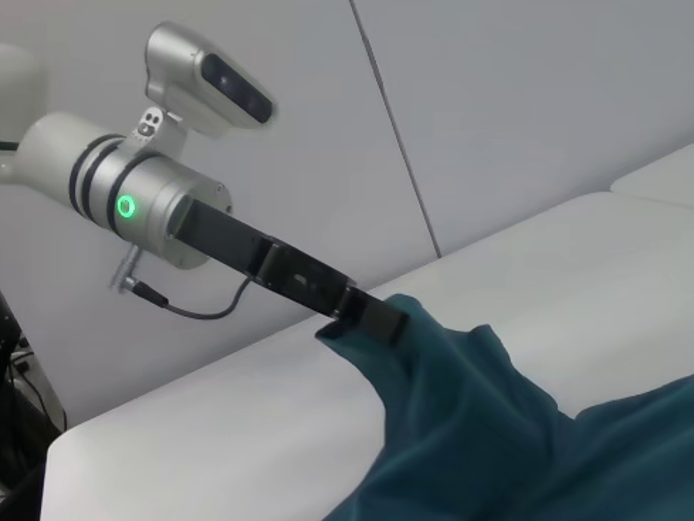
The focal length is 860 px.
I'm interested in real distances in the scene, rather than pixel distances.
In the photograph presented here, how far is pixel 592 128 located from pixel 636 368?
0.42 metres

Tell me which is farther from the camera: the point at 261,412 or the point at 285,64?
the point at 285,64

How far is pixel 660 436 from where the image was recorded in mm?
450

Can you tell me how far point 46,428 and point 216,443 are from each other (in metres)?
0.86

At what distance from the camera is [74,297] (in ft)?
2.63

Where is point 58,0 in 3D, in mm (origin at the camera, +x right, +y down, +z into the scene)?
(-242, -219, 732)

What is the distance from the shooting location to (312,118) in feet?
2.69

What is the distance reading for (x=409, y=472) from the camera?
1.443ft

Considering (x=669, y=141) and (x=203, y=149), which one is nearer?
(x=203, y=149)

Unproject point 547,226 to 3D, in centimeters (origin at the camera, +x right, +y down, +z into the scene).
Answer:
(19.8, -3.4, 85.1)

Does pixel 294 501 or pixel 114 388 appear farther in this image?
pixel 114 388

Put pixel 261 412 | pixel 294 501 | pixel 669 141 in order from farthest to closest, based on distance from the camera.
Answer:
1. pixel 669 141
2. pixel 261 412
3. pixel 294 501

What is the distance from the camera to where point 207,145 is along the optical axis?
0.80 m

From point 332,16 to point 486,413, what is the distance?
0.48 metres

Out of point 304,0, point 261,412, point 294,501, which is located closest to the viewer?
point 294,501

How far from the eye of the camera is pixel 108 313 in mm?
814

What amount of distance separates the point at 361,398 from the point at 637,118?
46.9 centimetres

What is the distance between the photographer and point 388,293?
2.764ft

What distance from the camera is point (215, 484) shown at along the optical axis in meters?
0.60

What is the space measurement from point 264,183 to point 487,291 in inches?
9.33

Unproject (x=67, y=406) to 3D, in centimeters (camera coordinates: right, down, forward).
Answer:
(-26.7, 14.0, 82.8)

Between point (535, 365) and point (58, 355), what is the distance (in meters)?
0.46

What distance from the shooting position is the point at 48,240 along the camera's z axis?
78.2cm
